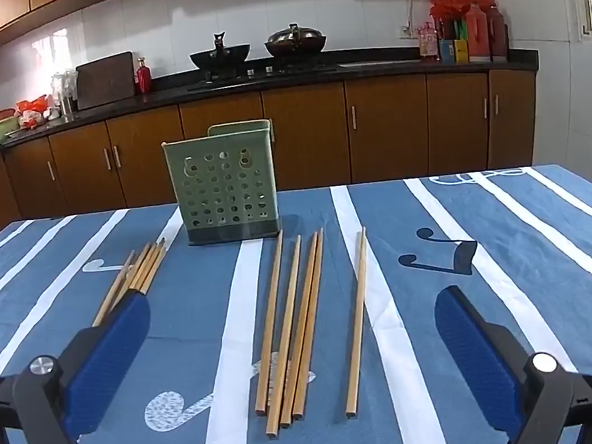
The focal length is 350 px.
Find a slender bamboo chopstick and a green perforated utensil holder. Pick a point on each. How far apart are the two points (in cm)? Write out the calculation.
Slender bamboo chopstick: at (272, 429), depth ≈ 19.1 cm
Green perforated utensil holder: at (222, 173), depth ≈ 41.6 cm
Gap across the image ≈ 19.7 cm
Depth gap = 41.6 − 19.1 = 22.5 cm
Straight-line distance = √(gap across the image² + depth gap²) = √(19.7² + 22.5²) = 29.9 cm
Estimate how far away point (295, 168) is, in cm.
163.5
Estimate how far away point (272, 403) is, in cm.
21.3
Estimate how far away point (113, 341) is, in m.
0.080
